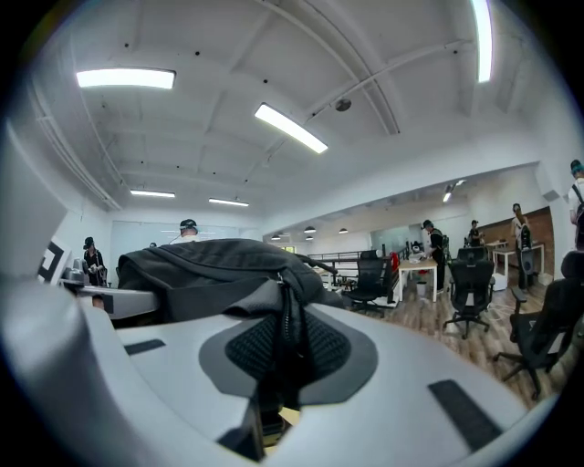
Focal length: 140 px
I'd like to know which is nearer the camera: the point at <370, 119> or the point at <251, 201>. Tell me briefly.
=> Closer: the point at <370, 119>
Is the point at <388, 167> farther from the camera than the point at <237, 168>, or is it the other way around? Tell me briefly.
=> The point at <237, 168>.
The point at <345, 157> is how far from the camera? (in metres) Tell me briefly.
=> 2.98 m from the camera.
